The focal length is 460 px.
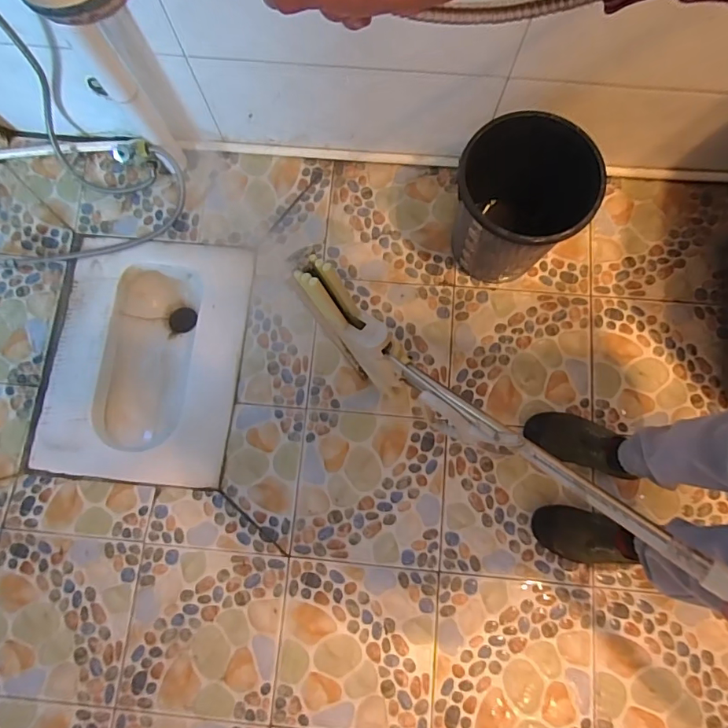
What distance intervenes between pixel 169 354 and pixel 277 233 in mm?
420

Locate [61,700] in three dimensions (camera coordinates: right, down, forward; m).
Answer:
(-0.569, 0.634, 0.867)

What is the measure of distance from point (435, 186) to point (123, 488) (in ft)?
3.15

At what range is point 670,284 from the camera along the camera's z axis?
102.0cm

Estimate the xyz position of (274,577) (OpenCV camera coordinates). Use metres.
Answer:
(-0.177, 0.424, 0.914)

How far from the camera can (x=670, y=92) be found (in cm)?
85.9

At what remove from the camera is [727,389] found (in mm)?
954

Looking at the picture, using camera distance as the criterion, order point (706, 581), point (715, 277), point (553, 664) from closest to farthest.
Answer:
point (706, 581) → point (553, 664) → point (715, 277)

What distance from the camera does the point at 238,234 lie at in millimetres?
1079

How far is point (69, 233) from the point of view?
1.10m

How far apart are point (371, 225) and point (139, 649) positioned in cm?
99.9

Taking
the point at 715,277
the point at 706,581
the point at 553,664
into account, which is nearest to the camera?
the point at 706,581

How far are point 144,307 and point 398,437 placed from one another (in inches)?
28.27

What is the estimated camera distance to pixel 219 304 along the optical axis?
3.453 feet

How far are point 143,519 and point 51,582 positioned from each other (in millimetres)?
207

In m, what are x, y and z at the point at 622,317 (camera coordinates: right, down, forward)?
(0.562, -0.102, 1.001)

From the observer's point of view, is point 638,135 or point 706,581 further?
point 638,135

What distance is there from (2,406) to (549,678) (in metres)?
1.25

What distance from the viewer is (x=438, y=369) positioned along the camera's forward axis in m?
0.99

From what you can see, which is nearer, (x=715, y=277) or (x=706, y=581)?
(x=706, y=581)

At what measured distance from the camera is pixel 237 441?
0.99m

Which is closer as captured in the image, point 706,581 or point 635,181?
point 706,581

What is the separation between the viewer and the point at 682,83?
0.84m
